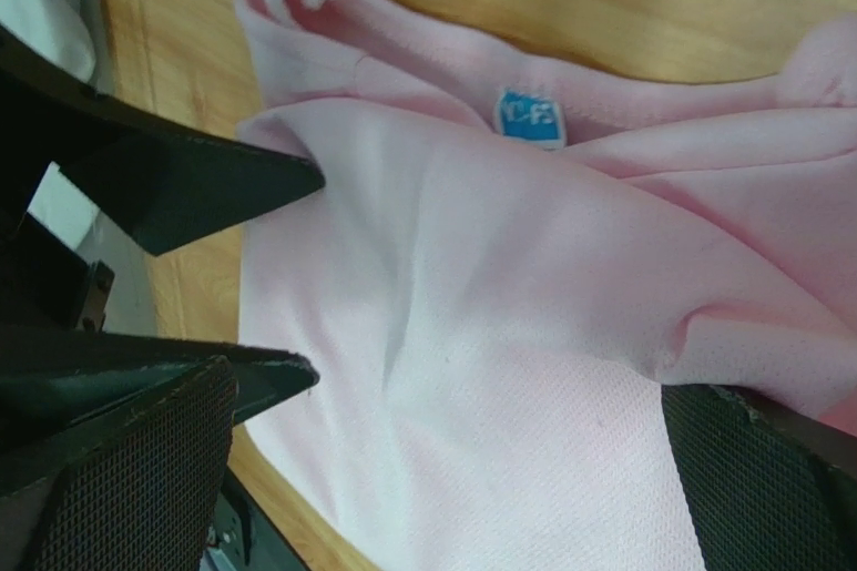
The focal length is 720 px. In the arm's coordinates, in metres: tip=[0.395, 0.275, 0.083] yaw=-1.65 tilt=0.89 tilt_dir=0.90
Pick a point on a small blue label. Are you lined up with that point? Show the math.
Small blue label: at (527, 113)
Spot straight below the gripper: (531, 319)
Error right in the image ≈ -0.033 m
Error up in the image ≈ 0.038 m
Image right, in the arm's axes = (cos(yaw), sin(yaw)) = (cos(-1.65), sin(-1.65)) = (-0.079, -0.997)
Image up, in the arm's axes = (-sin(yaw), cos(yaw)) = (0.997, -0.079)
Move = error right × image right + error up × image up = -0.033 × (-0.079, -0.997) + 0.038 × (0.997, -0.079) = (0.040, 0.030) m
Target = tip + move = (0.395, 0.275) + (0.040, 0.030) = (0.435, 0.305) m
Length of the move = √(0.040² + 0.030²) = 0.050 m
Lined up (within 0.02 m)? 0.050 ≥ 0.02, so no
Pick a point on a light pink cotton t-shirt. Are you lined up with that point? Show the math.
Light pink cotton t-shirt: at (502, 282)
Spot straight below the gripper: (531, 319)
Error right in the image ≈ -0.012 m
Error up in the image ≈ 0.005 m
Image right, in the arm's axes = (cos(yaw), sin(yaw)) = (cos(-1.65), sin(-1.65)) = (-0.079, -0.997)
Image up, in the arm's axes = (-sin(yaw), cos(yaw)) = (0.997, -0.079)
Move = error right × image right + error up × image up = -0.012 × (-0.079, -0.997) + 0.005 × (0.997, -0.079) = (0.006, 0.012) m
Target = tip + move = (0.395, 0.275) + (0.006, 0.012) = (0.401, 0.287) m
Length of the move = √(0.006² + 0.012²) = 0.013 m
Lined up (within 0.02 m)? 0.013 < 0.02, so yes
